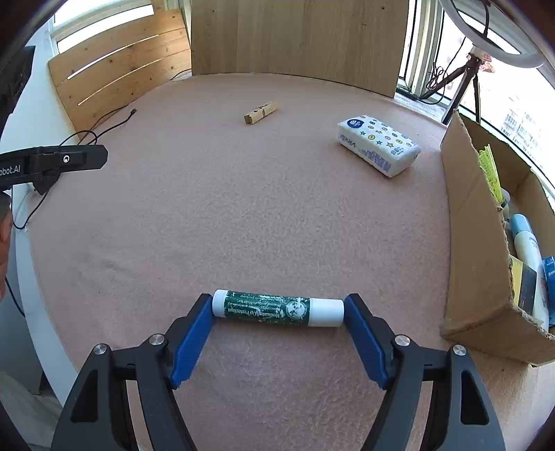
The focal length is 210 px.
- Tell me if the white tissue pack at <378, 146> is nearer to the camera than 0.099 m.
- No.
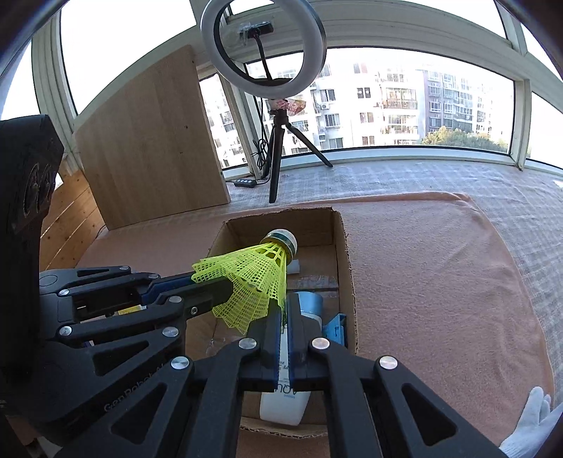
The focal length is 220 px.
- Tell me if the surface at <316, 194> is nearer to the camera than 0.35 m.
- No.
